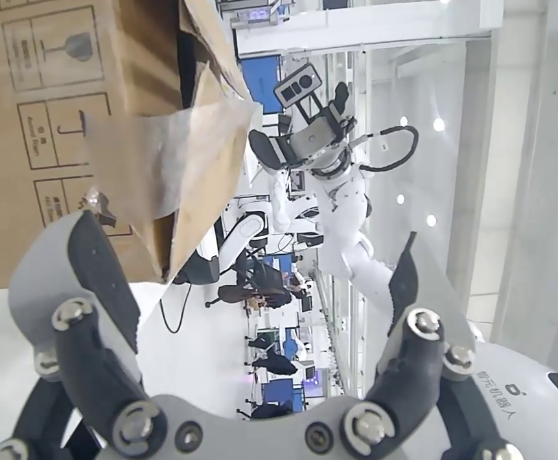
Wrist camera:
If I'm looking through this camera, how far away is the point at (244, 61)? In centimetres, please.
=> 652 centimeters
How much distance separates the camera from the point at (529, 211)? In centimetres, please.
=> 669 centimeters
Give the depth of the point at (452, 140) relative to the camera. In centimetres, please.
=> 724 centimeters
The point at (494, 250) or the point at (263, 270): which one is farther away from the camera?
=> the point at (494, 250)
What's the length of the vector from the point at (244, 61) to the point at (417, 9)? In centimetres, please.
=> 356 centimeters
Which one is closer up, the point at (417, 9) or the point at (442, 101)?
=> the point at (417, 9)
